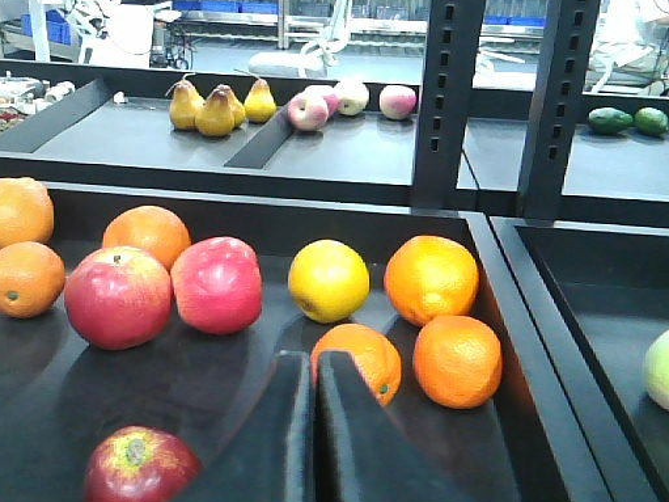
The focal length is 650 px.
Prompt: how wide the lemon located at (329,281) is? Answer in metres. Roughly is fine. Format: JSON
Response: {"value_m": 0.08}

